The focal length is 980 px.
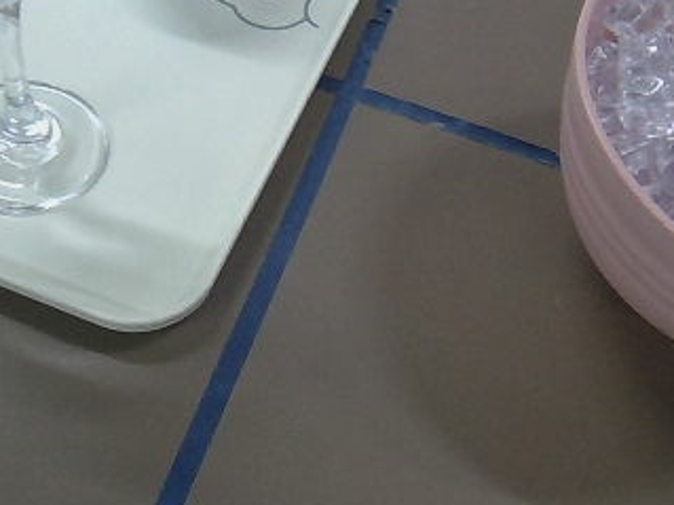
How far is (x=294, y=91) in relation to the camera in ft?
1.527

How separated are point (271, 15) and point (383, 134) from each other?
0.086 meters

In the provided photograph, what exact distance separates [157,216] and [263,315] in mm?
64

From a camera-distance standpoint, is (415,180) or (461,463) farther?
(415,180)

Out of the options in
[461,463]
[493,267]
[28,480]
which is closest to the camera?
[28,480]

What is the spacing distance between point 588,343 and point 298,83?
0.583 feet

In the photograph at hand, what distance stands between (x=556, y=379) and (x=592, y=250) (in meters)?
0.055

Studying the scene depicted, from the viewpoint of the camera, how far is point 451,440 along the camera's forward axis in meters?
0.379

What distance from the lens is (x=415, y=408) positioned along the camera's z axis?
38.4 centimetres

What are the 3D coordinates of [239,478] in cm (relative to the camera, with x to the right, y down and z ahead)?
(-3.6, 8.4, 35.7)

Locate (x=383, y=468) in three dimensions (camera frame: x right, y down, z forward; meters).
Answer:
(0.018, 0.082, 0.368)

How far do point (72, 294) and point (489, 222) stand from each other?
183 mm

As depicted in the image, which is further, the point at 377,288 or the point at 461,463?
the point at 377,288

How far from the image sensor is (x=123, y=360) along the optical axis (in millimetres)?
378

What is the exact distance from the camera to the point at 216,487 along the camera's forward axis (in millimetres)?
354

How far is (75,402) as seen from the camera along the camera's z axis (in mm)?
365

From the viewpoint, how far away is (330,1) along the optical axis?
0.502m

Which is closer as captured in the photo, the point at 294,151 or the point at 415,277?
the point at 415,277

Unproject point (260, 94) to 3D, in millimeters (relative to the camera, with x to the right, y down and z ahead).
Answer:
(-35, -73, 462)

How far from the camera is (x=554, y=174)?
463mm

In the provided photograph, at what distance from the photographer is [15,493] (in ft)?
1.121

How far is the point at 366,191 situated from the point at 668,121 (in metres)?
0.127

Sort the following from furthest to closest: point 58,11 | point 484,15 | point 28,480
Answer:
point 484,15, point 58,11, point 28,480
